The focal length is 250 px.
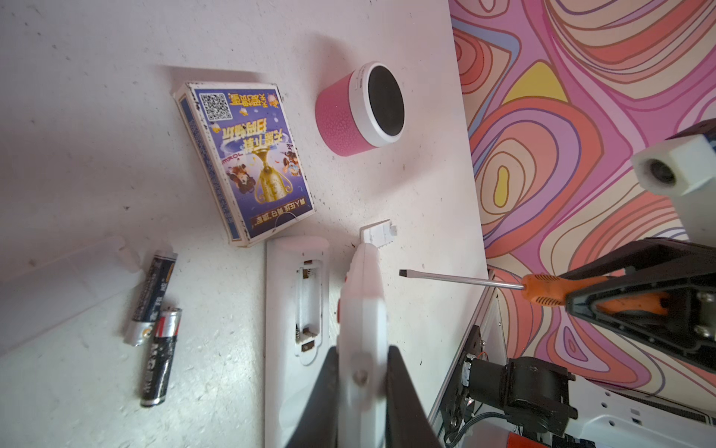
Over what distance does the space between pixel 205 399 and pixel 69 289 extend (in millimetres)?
87

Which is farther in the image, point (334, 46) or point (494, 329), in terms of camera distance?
point (494, 329)

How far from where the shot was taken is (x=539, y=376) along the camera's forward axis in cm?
36.9

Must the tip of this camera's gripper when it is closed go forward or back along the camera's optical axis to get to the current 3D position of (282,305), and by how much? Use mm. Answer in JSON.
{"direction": "forward", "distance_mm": 74}

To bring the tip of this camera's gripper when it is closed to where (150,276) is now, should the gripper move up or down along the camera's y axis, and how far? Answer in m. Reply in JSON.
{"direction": "up", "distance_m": 0.025}

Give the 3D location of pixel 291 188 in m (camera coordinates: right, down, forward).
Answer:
(-0.048, -0.021, 0.178)

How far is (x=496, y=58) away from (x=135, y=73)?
642 millimetres

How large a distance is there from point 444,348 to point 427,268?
0.441 feet

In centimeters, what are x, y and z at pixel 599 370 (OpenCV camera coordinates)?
(57.6, 33.8, 60.1)

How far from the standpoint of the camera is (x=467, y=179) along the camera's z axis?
54.6cm

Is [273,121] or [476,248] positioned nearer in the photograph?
[273,121]

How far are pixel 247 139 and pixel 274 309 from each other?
0.342 feet

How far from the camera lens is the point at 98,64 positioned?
0.393 ft

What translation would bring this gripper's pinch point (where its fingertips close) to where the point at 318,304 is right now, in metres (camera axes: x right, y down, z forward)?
(-0.031, 0.009, 0.097)

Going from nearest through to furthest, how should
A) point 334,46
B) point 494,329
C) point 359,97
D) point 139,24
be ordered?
point 139,24
point 359,97
point 334,46
point 494,329

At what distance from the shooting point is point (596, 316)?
0.589 ft

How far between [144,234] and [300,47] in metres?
0.178

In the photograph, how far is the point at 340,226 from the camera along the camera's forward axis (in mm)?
239

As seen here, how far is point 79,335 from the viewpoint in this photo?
111 millimetres

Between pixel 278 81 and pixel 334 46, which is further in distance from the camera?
pixel 334 46

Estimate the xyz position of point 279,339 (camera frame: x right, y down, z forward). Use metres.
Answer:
(-0.053, 0.074, 0.167)

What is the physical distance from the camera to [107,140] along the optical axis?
0.121m

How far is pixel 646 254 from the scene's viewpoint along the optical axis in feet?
0.632

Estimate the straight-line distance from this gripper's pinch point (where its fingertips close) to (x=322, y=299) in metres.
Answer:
0.101

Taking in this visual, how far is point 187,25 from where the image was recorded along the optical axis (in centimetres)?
14.9

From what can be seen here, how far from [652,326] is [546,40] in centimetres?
53.5

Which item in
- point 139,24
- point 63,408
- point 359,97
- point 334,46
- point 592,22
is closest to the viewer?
point 63,408
